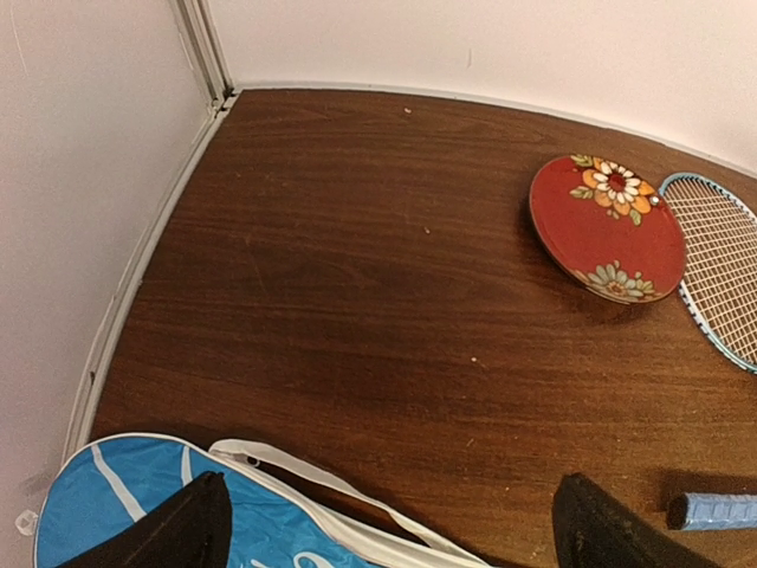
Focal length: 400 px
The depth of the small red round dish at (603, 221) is 0.312 meters.
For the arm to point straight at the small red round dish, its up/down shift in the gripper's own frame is 0.018 meters up.
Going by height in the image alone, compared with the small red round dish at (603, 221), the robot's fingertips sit lower.
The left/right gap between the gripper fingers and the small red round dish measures 0.187 meters to the right.
